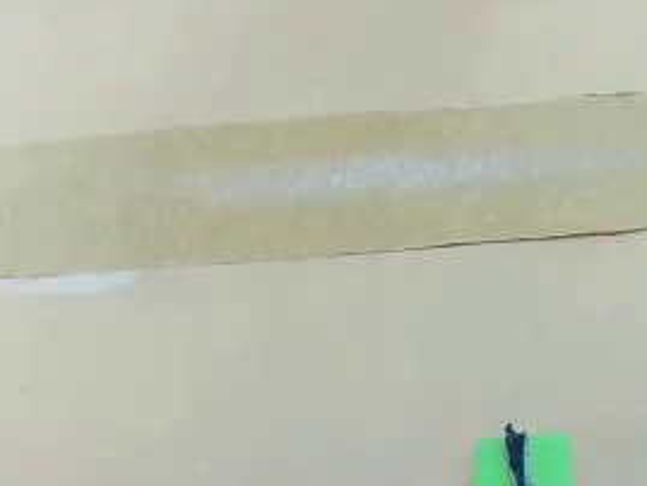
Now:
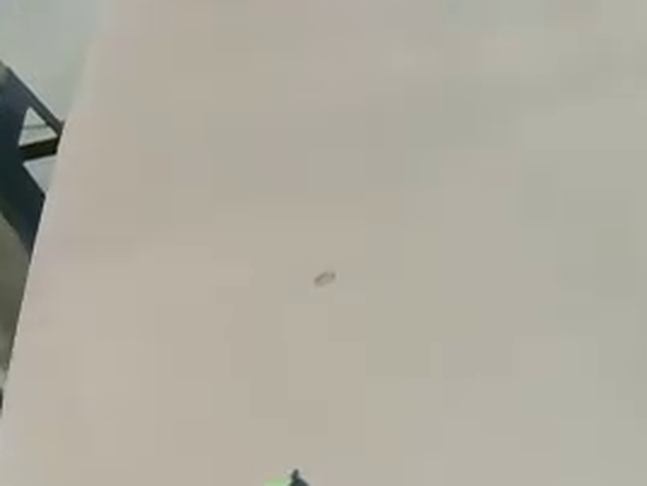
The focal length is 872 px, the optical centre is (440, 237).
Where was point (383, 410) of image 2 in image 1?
out of view
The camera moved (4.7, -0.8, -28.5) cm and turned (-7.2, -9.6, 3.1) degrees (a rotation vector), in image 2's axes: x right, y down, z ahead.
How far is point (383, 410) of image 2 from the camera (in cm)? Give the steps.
Match in image 1: out of view, so can't triangulate
Depth ≈ 53.2 cm
